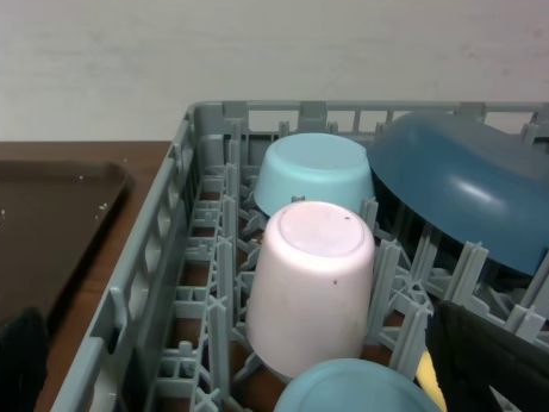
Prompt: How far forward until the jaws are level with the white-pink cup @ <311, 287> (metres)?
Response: 0.079 m

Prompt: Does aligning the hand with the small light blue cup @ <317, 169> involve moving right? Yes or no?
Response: yes

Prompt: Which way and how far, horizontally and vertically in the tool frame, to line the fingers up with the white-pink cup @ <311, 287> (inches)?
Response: right 1.5 in, down 1.8 in

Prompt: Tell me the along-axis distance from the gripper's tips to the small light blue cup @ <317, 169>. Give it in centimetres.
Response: 23.1 cm

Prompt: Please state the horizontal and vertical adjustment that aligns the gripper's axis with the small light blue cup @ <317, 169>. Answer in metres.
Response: right 0.071 m, down 0.043 m

